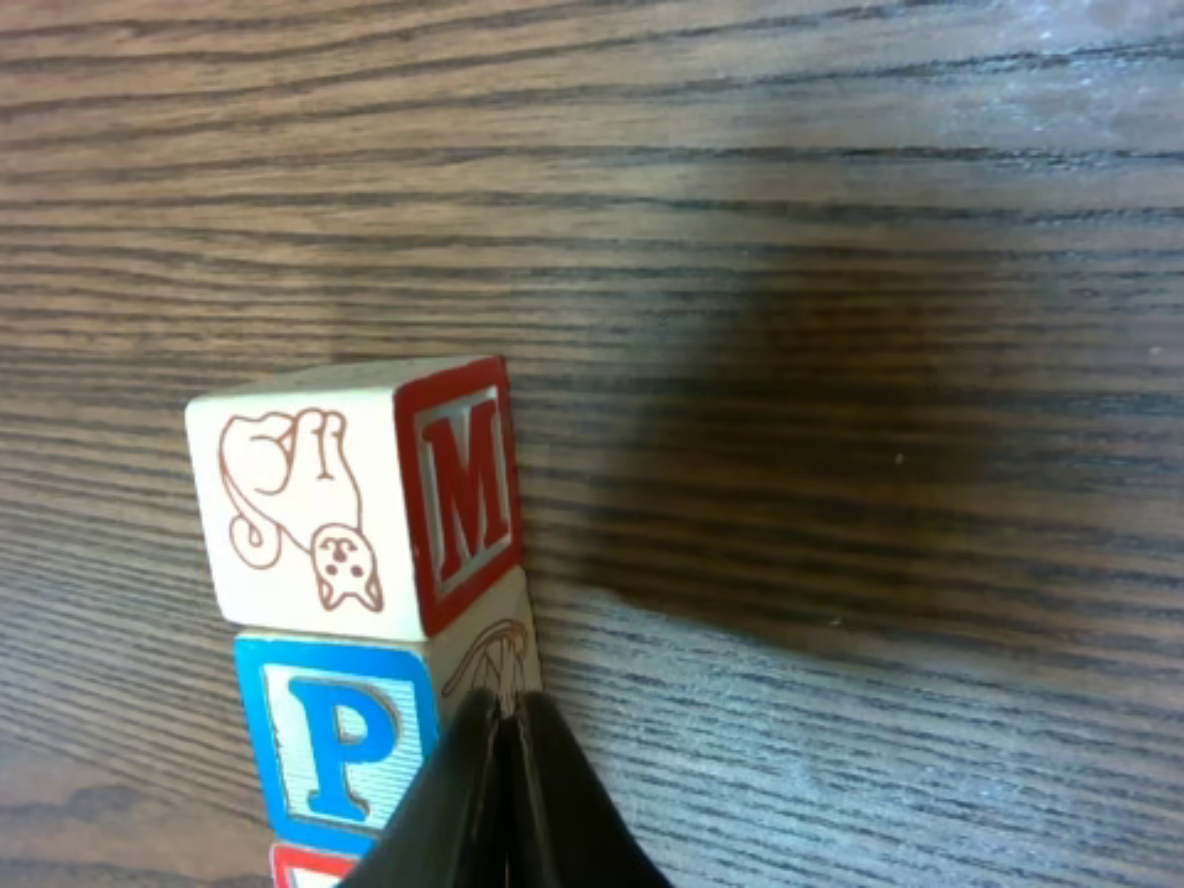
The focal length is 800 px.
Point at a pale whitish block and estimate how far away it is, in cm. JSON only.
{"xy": [353, 457], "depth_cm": 8.9}
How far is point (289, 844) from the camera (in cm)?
10.7
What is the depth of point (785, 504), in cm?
10.1
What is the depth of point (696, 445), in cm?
10.4
